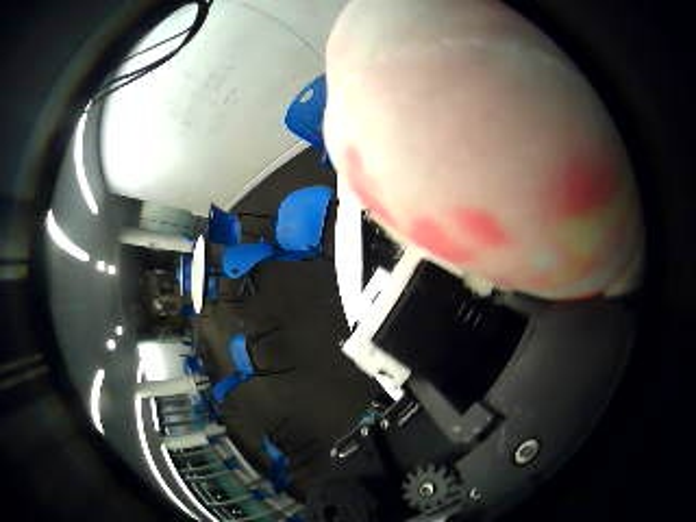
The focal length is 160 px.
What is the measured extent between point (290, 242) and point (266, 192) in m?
1.78

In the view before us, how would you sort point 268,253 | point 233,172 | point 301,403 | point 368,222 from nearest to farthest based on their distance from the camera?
point 368,222
point 268,253
point 301,403
point 233,172

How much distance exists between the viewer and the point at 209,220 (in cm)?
121.4

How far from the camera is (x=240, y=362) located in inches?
53.30

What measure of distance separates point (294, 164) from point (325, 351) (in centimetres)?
227.5

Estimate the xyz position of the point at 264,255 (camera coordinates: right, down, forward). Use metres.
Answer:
(-0.350, -0.006, 0.666)

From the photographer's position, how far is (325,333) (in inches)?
55.88

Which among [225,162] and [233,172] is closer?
[225,162]

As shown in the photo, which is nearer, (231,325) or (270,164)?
(270,164)

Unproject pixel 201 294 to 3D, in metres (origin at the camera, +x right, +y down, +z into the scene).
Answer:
(-1.466, 0.385, 1.301)

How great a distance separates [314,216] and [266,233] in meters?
1.43

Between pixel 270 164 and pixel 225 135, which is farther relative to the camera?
pixel 270 164

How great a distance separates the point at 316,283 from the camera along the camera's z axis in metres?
1.55

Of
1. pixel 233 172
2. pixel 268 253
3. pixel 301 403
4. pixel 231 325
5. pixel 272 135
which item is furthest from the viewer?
pixel 231 325

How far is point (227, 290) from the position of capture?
8.921 feet

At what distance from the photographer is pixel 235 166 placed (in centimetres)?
204.5

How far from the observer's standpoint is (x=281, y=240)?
1.07 metres

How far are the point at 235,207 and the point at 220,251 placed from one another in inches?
37.89

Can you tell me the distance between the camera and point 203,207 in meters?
2.84

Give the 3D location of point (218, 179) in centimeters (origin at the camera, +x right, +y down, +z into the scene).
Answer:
(-217.2, -132.9, 219.6)

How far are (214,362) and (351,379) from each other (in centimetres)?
437.5

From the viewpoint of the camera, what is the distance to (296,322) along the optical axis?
1619 millimetres

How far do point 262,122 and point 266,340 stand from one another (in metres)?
2.73
